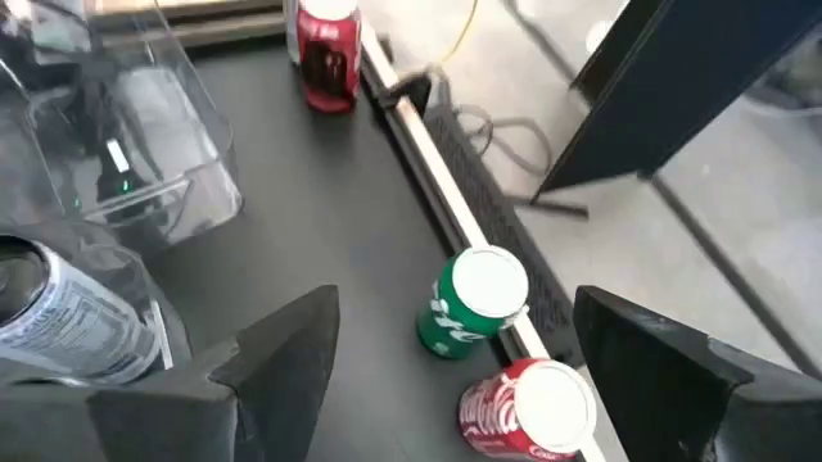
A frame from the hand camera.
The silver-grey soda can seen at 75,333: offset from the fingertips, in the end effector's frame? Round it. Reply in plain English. The gripper should go 0.20m left, 0.08m down and 0.10m forward.
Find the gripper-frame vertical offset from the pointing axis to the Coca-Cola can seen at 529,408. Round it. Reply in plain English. The gripper's vertical error to the Coca-Cola can seen at 529,408, expressed in its own frame, is 0.14m down.
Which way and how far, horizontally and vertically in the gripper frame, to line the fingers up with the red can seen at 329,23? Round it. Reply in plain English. To line the gripper up with the red can seen at 329,23 in its own frame, it should move 0.10m left and 0.10m up.
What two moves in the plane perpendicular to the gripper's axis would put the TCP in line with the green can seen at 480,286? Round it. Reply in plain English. In the tool frame, pointing the fingers straight at the green can seen at 480,286 calls for a shift of 0.03m right and 0.08m down.
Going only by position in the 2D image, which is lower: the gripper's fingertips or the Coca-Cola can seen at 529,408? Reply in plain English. In the 2D image, the Coca-Cola can seen at 529,408 appears lower than the gripper's fingertips.
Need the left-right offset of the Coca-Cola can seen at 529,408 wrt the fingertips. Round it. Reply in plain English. Just about 0.06m right.
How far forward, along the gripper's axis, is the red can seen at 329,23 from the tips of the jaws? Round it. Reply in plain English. Something like 0.34m.
